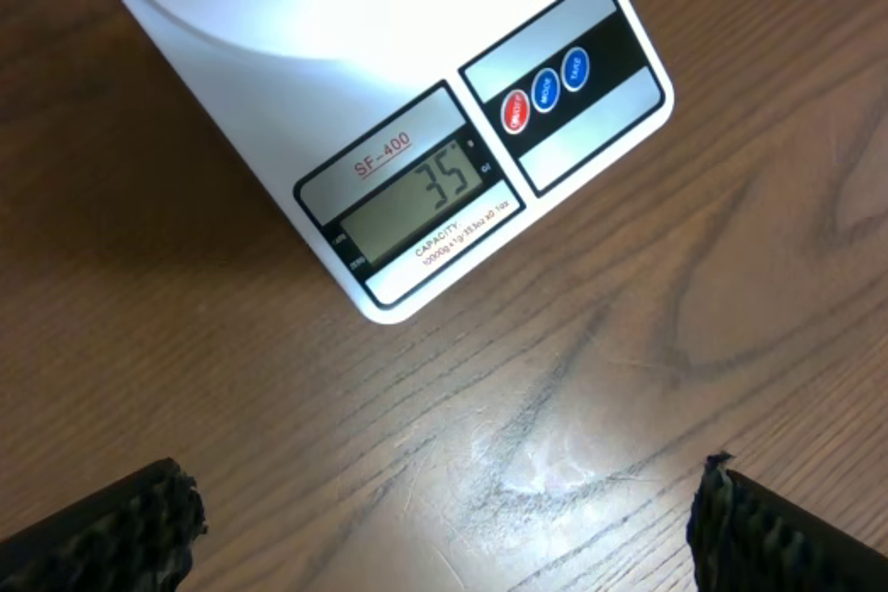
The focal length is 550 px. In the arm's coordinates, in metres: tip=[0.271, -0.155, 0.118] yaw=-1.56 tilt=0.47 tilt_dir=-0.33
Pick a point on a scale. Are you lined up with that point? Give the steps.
Scale: at (420, 116)
Spot straight below the gripper: (392, 386)
Gap right in the picture ≈ 0.007 m
Gap up in the picture ≈ 0.100 m
Picture right, in the arm's axes = (cos(yaw), sin(yaw)) = (cos(-1.56), sin(-1.56)) = (0.011, -1.000)
Picture up, in the arm's axes = (-sin(yaw), cos(yaw)) = (1.000, 0.011)
Move = gap right × picture right + gap up × picture up = 0.007 × (0.011, -1.000) + 0.100 × (1.000, 0.011) = (0.100, -0.006) m
New position = tip + move = (0.271, -0.155) + (0.100, -0.006) = (0.371, -0.161) m
Distance to move = √(0.100² + (-0.006)²) = 0.100 m
Lined up (within 0.02 m)? 0.100 ≥ 0.02, so no
